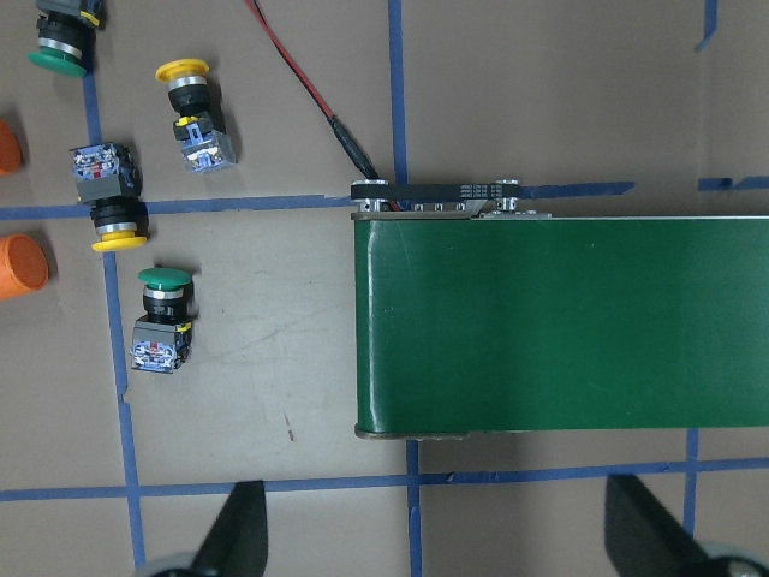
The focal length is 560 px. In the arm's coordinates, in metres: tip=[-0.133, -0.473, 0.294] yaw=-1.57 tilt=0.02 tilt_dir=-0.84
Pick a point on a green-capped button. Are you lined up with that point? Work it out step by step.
Green-capped button: pixel (161, 279)
Where the gripper would land: (402, 341)
Error right in the picture ≈ -0.181 m
Error up in the picture ≈ 0.045 m
Picture right, in the arm's axes = (cos(yaw), sin(yaw)) = (cos(-1.57), sin(-1.57)) = (0.001, -1.000)
Picture up, in the arm's axes = (-sin(yaw), cos(yaw)) = (1.000, 0.001)
Move = error right × picture right + error up × picture up = -0.181 × (0.001, -1.000) + 0.045 × (1.000, 0.001) = (0.045, 0.181) m
Target = tip + move = (-0.133, -0.473) + (0.045, 0.181) = (-0.088, -0.292) m
Length of the move = √(0.045² + 0.181²) = 0.187 m
Lined up (within 0.02 m)? 0.187 ≥ 0.02, so no
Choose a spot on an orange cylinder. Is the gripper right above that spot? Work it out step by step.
Orange cylinder: pixel (22, 259)
Where the gripper would land: (402, 341)
Error right in the picture ≈ -0.286 m
Error up in the picture ≈ 0.062 m
Picture right, in the arm's axes = (cos(yaw), sin(yaw)) = (cos(-1.57), sin(-1.57)) = (0.001, -1.000)
Picture up, in the arm's axes = (-sin(yaw), cos(yaw)) = (1.000, 0.001)
Move = error right × picture right + error up × picture up = -0.286 × (0.001, -1.000) + 0.062 × (1.000, 0.001) = (0.062, 0.286) m
Target = tip + move = (-0.133, -0.473) + (0.062, 0.286) = (-0.071, -0.187) m
Length of the move = √(0.062² + 0.286²) = 0.293 m
Lined up (within 0.02 m)? 0.293 ≥ 0.02, so no
